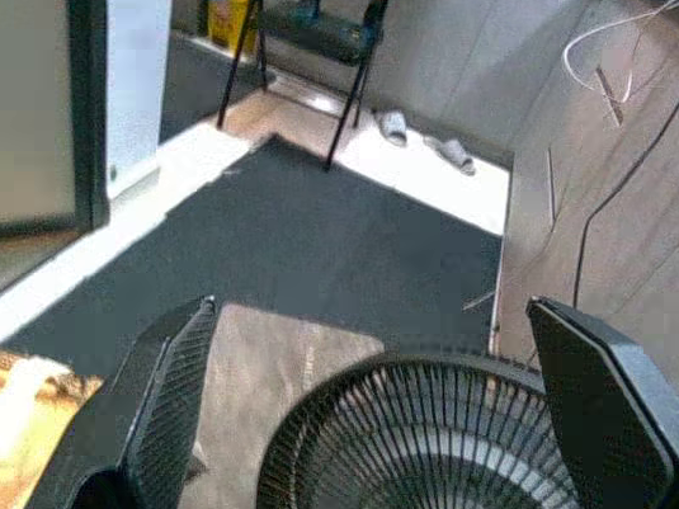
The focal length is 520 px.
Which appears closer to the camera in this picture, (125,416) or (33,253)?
(125,416)

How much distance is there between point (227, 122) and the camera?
5.172 feet

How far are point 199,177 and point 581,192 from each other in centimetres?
91.4

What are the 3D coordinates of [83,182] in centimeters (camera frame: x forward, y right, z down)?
(100.6, -51.7, -14.6)

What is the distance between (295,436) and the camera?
397mm

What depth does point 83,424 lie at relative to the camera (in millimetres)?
72

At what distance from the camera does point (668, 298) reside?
645mm

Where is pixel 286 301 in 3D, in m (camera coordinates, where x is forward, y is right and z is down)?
(1.122, -0.118, 0.103)

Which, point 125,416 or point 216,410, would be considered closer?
point 125,416

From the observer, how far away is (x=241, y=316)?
105.1cm

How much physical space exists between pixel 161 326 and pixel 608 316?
792 millimetres

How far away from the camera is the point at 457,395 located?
36.4cm

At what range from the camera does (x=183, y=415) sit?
0.09m

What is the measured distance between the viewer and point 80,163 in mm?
980

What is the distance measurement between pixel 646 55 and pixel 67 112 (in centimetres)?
114.1

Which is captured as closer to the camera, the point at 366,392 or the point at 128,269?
the point at 366,392

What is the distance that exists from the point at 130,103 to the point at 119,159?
0.397ft

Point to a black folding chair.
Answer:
(326, 32)
